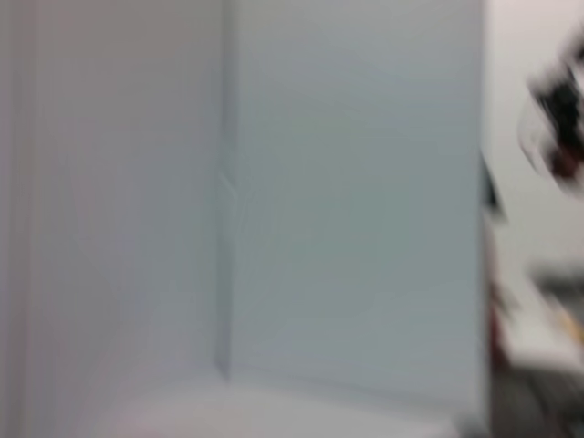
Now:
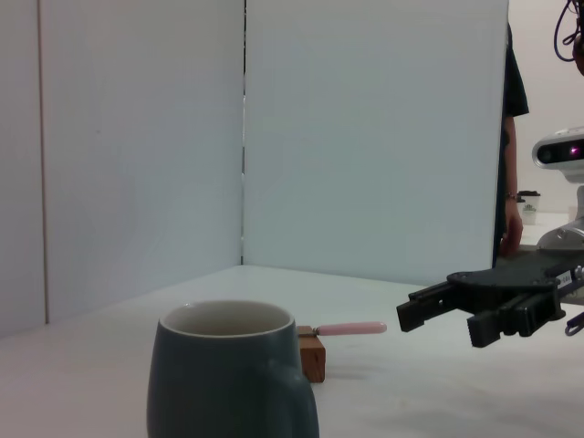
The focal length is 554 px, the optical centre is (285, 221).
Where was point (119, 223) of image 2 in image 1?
[109, 350]
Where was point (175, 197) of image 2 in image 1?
[170, 321]
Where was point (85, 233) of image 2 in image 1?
[73, 362]
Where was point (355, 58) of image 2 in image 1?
[357, 189]
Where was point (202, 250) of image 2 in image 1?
[192, 378]
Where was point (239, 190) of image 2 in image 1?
[235, 312]
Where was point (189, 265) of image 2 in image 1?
[178, 395]
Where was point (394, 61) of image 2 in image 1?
[395, 194]
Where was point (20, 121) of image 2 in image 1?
[21, 246]
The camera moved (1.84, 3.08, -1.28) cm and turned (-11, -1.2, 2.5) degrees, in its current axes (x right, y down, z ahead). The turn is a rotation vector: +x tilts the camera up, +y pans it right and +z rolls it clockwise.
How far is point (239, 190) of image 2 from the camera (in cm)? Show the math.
In image 1: (235, 312)
Lens distortion: small
Without the rotation = (235, 312) rotated by (11, 1.2, -2.5) degrees = (249, 207)
Disparity in y = 207 − 190 = 17 px
Pixels from centre = 207 − 221 = -14 px
Depth = (focal length × move down − pixels from centre × move ahead) ÷ disparity = (554 × 3.08 − (-14) × (-1.28)) ÷ 17 = (1706.32 − 17.92) ÷ 17 = 1688.4 ÷ 17 = 99.3 cm
